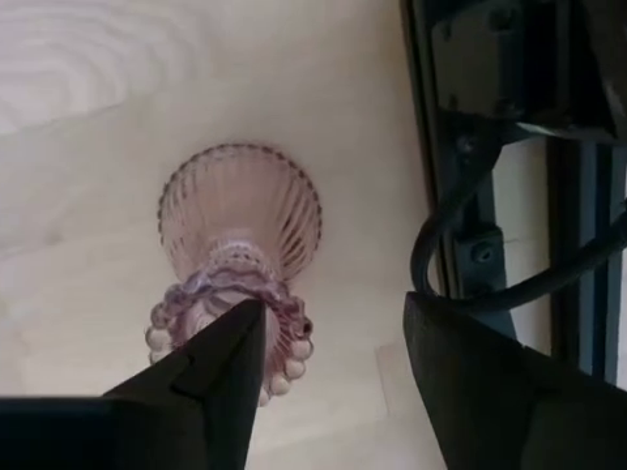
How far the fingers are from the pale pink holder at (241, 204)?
76 mm
